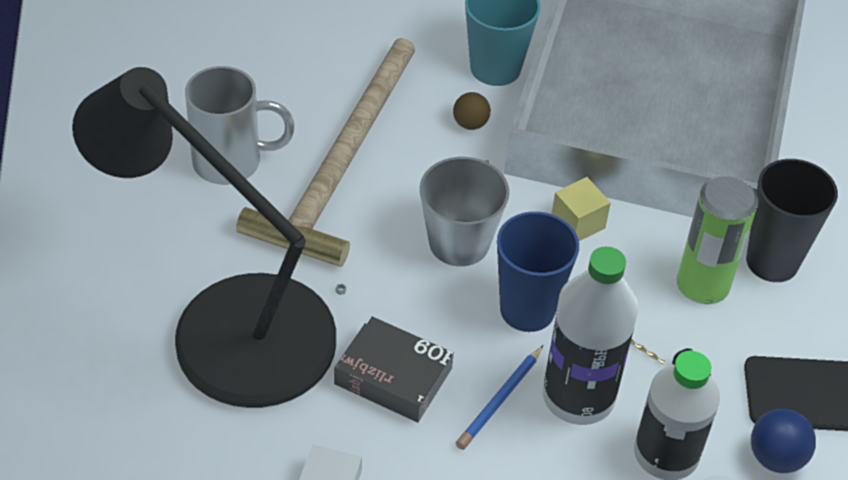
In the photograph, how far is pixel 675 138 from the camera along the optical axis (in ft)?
5.369

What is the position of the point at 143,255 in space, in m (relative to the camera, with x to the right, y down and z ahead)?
(-0.273, 0.015, 1.508)

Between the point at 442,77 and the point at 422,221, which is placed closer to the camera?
the point at 422,221

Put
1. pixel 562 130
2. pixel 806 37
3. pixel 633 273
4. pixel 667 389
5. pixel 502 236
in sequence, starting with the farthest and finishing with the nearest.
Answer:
pixel 806 37 → pixel 562 130 → pixel 633 273 → pixel 502 236 → pixel 667 389

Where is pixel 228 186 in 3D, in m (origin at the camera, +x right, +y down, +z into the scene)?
(-0.198, -0.054, 1.570)

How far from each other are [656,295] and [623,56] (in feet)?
1.083

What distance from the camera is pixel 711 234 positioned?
1.420 metres

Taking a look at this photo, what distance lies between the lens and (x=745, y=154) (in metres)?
1.626

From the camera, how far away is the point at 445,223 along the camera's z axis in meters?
1.454

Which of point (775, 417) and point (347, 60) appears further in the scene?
point (347, 60)

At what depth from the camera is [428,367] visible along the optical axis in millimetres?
1405

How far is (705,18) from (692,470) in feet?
1.964

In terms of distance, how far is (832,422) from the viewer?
4.625 ft

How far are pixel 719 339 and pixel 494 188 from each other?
0.259 metres

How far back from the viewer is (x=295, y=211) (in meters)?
1.522

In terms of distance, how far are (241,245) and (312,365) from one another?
0.172 m

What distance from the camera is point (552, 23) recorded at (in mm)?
1658
